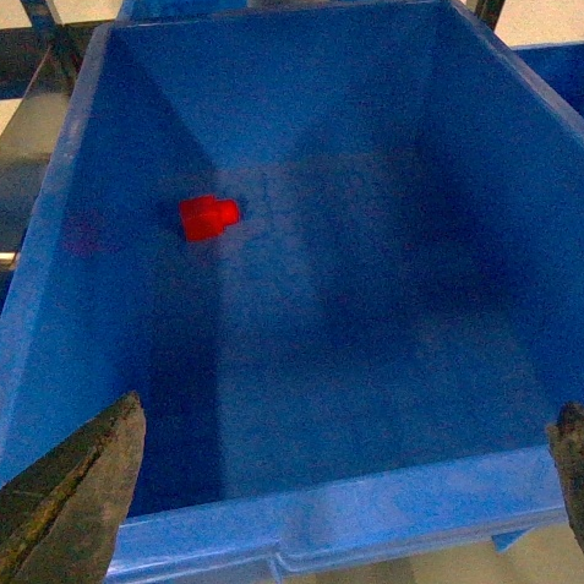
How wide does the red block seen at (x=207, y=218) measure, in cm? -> 6.1 cm.
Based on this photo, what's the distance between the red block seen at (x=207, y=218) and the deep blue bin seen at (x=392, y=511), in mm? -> 391 mm.
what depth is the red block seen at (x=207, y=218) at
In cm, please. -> 50.0 cm.
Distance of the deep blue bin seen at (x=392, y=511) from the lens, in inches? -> 6.4 in.
